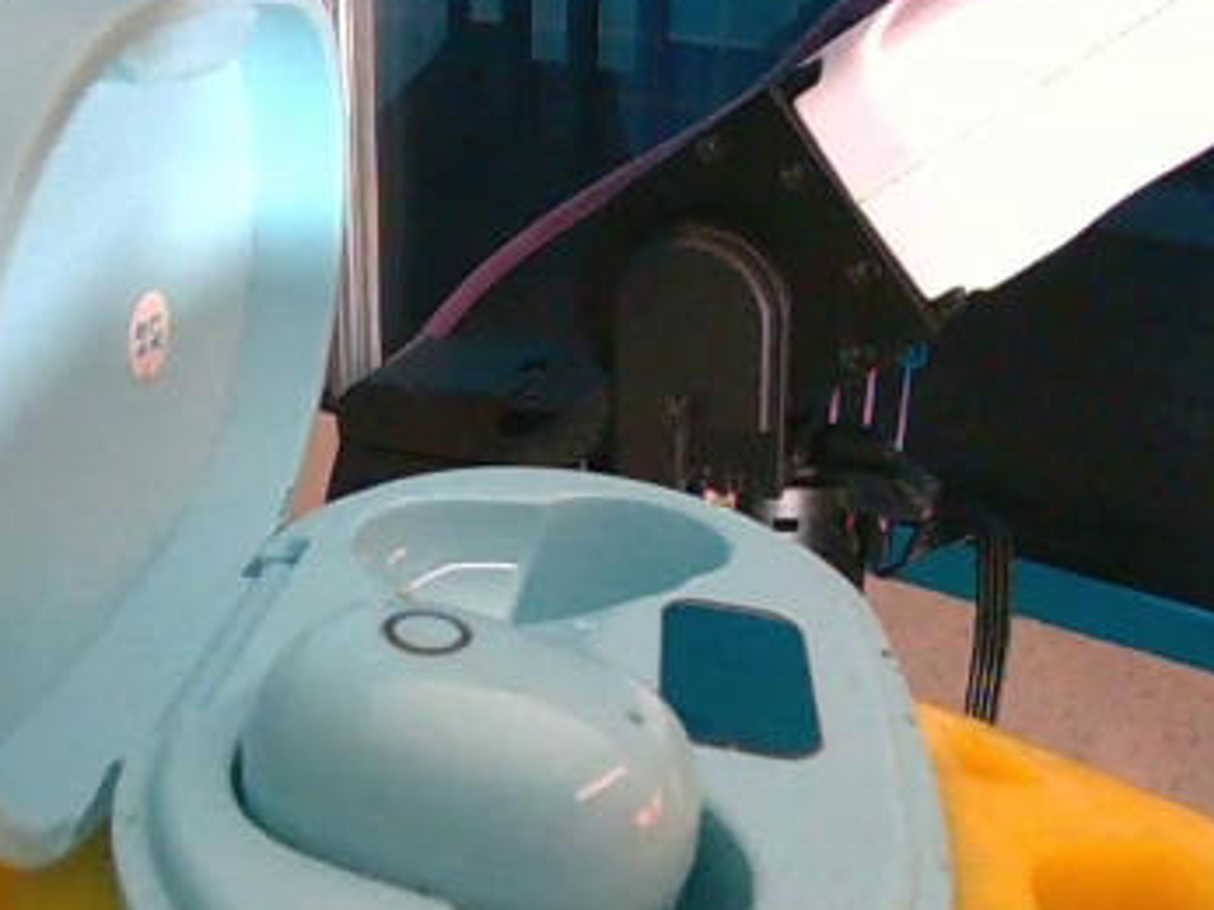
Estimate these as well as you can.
To tow the charging case at (x=148, y=117) toward the nearer side edge of the picture, do you pull it right? Answer in JSON.
Answer: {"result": "no"}
Sharing only one half of the picture, left or right, which half would mostly leave out the charging case at (x=148, y=117)? Answer in JSON.
Answer: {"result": "right"}
